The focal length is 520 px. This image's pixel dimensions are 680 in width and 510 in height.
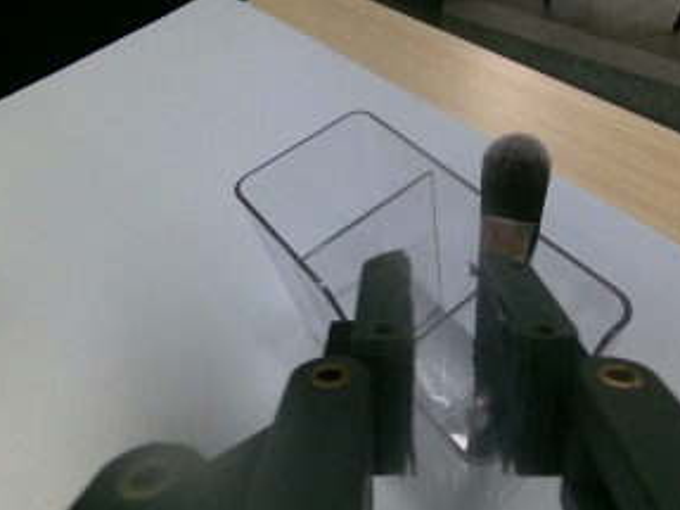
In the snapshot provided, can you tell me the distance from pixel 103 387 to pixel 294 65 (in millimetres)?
273

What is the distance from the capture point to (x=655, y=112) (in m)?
1.248

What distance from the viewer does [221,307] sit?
0.939 ft

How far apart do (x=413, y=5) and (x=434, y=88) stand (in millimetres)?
936

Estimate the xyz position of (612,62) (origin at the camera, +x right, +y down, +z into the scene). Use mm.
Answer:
(777, -549, 1392)

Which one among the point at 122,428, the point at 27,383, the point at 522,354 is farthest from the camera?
the point at 27,383

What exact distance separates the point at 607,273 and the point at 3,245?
14.34 inches

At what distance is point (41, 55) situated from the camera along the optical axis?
2.511ft

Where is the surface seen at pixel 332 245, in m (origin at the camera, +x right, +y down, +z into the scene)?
(-0.002, -0.003, 0.174)

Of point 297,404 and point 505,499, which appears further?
point 505,499

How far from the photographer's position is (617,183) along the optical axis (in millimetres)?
310

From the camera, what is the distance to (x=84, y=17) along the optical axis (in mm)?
772

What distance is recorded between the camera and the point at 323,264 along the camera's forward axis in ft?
0.580

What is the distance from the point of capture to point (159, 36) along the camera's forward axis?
0.482 metres

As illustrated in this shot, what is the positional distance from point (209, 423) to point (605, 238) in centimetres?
22.1

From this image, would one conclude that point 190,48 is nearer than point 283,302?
No

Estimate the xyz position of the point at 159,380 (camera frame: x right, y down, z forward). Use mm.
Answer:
(-89, 63, 267)

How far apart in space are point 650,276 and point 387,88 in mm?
223

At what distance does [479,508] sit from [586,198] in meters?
0.182

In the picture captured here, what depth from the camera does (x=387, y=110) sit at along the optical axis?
0.360 metres

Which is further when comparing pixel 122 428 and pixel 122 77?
pixel 122 77

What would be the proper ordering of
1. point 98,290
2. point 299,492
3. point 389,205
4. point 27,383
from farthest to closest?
point 98,290 → point 27,383 → point 389,205 → point 299,492

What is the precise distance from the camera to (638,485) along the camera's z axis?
4.8 centimetres
